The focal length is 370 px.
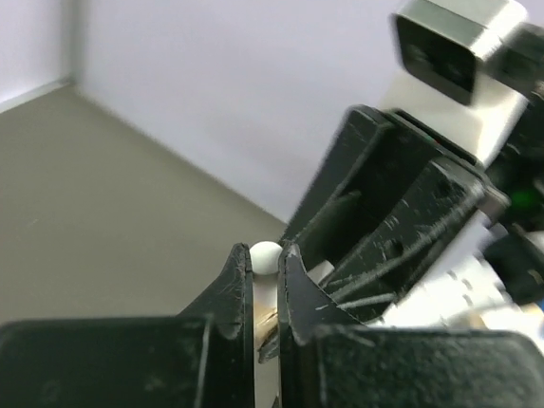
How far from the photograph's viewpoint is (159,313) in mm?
577

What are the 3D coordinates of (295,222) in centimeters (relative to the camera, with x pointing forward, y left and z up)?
(18.4, -1.2, -0.9)

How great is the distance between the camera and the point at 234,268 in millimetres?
112

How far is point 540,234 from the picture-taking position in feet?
0.882

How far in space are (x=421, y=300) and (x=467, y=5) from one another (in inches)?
16.90

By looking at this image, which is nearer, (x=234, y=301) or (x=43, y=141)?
(x=234, y=301)

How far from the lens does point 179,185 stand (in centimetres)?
76.5

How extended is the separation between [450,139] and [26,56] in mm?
858

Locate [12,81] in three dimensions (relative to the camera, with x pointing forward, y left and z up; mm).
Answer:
(741, 530, 251)

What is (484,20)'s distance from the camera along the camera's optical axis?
0.418 ft

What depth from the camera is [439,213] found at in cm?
15.1

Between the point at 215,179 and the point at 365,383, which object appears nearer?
the point at 365,383

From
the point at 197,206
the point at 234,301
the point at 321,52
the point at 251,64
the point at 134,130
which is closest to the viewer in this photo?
the point at 234,301

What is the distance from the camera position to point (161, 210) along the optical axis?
0.706 meters

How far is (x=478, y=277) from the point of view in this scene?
47.0cm

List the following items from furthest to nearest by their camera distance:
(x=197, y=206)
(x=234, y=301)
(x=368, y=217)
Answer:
(x=197, y=206)
(x=368, y=217)
(x=234, y=301)

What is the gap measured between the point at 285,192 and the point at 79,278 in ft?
1.459

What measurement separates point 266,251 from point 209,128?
70.8 cm

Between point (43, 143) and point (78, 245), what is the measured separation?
0.792 ft

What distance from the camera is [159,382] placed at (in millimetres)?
31

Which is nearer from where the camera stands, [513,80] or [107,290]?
[513,80]

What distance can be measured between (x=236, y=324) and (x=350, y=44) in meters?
0.621

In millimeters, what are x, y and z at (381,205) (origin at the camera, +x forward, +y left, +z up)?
(188, -55, -1)
